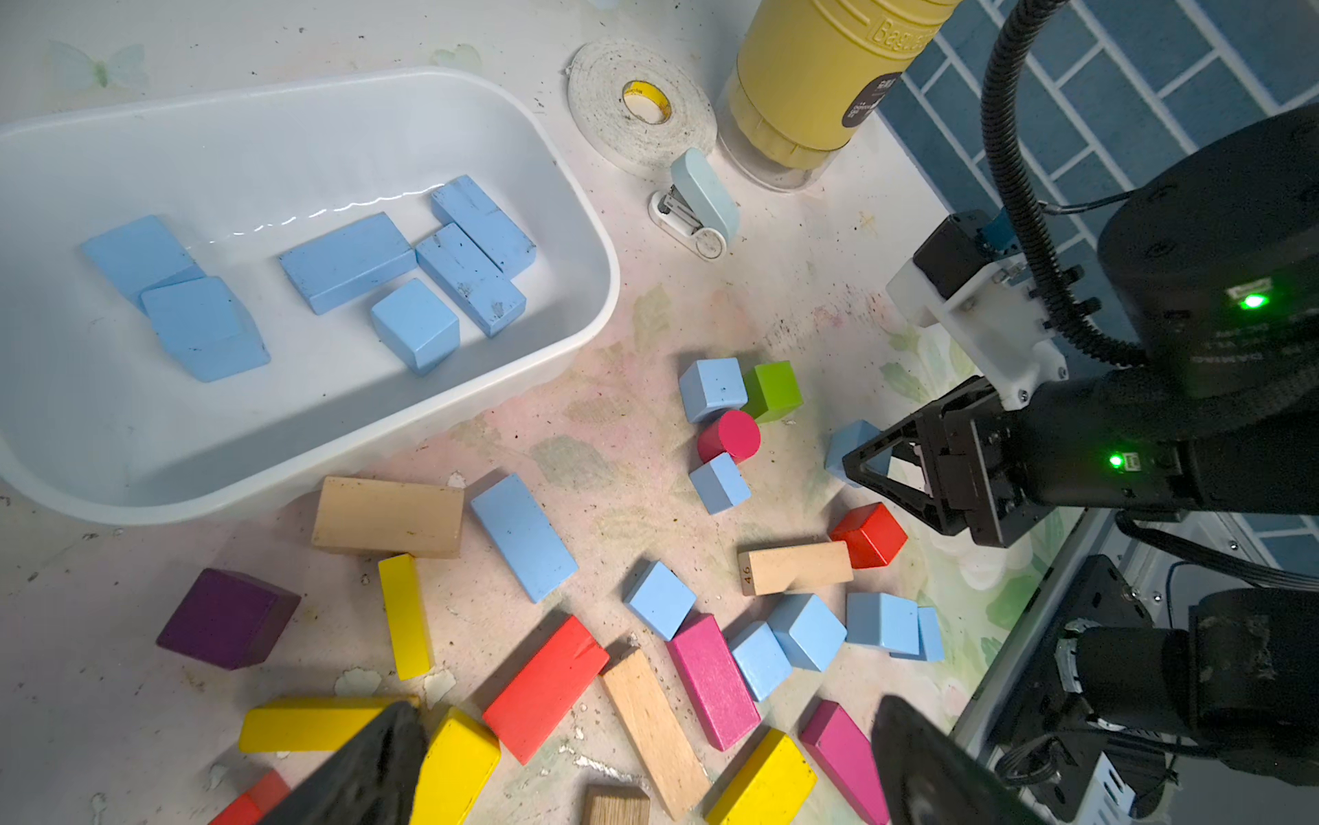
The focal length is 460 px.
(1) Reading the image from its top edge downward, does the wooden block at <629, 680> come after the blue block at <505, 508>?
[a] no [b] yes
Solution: [b]
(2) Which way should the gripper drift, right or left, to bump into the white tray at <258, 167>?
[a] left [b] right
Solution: [a]
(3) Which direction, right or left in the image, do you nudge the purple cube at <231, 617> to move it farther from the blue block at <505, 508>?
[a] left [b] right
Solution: [a]
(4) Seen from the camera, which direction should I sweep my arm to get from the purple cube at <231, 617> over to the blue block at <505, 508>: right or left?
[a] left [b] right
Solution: [b]
